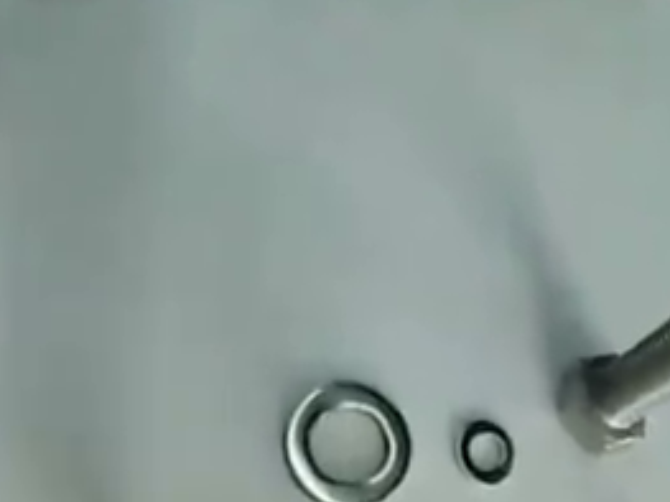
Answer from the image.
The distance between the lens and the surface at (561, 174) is 22 cm.
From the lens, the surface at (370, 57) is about 25 cm away.
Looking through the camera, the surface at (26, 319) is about 15 cm away.
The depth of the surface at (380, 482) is 14 cm.
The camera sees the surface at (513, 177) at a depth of 21 cm.
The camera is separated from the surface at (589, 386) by 15 cm.
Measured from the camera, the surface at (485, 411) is 15 cm away.
